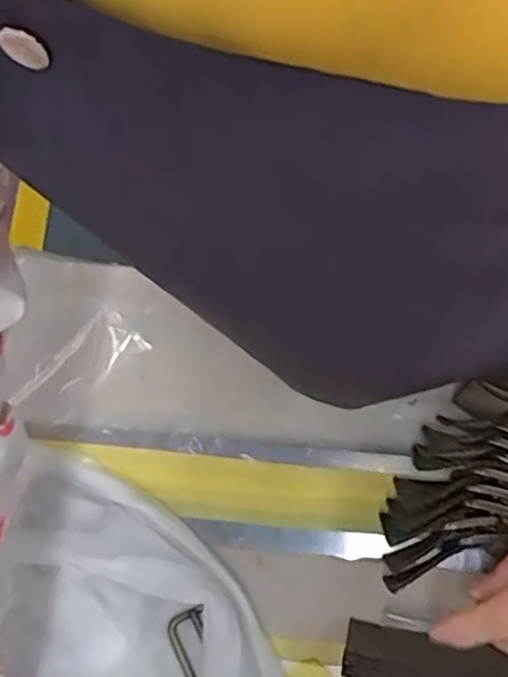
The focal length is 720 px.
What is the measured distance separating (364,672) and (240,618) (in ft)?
0.213

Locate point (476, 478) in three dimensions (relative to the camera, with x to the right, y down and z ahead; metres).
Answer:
(0.106, 0.067, 0.324)

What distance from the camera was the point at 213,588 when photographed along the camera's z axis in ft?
1.120

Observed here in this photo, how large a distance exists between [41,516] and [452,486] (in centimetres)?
20.7

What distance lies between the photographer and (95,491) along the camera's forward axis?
1.260ft

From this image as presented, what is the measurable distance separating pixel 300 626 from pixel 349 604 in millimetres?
27

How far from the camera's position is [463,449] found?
334 mm

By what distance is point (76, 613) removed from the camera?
0.363m

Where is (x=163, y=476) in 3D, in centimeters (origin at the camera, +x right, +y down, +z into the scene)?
(-4.6, 7.6, 38.9)

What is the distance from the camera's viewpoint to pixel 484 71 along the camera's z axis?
16.8cm

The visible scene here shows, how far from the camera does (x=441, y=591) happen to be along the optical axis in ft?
1.141

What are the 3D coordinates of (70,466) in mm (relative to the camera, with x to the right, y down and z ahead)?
(-93, 70, 391)

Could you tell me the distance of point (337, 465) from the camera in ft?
1.247

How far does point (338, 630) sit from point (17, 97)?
0.273 metres

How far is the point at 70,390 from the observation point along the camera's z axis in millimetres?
414

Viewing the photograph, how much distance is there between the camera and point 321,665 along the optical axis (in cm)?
34.4
